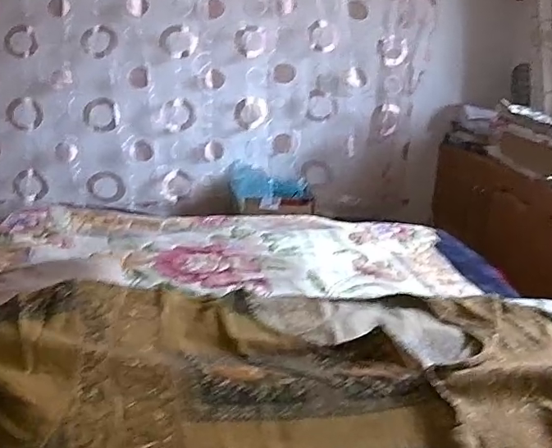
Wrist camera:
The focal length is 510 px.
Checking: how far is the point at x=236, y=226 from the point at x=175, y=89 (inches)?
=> ~32.4 in
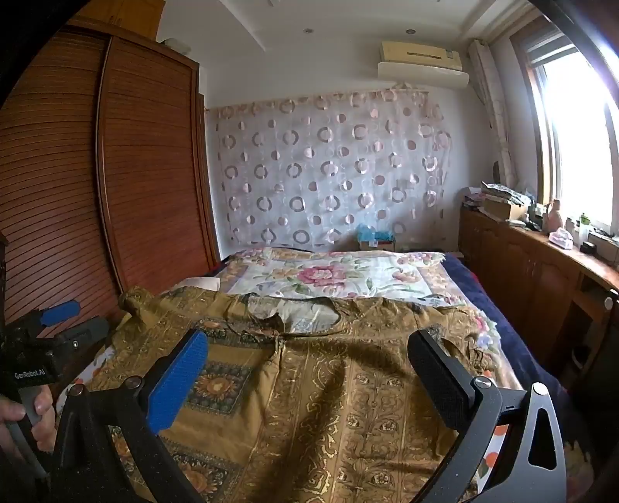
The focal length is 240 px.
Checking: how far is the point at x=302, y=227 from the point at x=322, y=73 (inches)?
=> ~58.8 in
